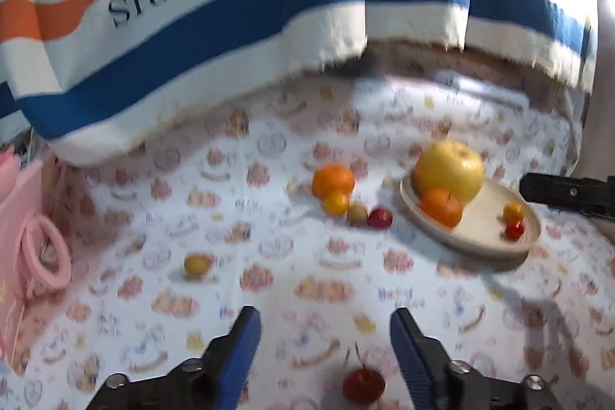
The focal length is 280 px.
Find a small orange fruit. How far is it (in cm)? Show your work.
Location: (332, 176)
Edges: (312, 183), (354, 176)
Span in pixels = √((354 − 312)² + (183 − 176)²) = 43 px
True span ≈ 5.1 cm
Depth = focal length × true span ÷ span in pixels = 280 × 5.1 ÷ 43 = 33.2 cm
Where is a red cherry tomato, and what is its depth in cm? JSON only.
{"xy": [514, 231], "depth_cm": 26.9}
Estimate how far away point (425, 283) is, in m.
0.236
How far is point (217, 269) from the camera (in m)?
0.248
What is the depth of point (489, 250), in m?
0.233
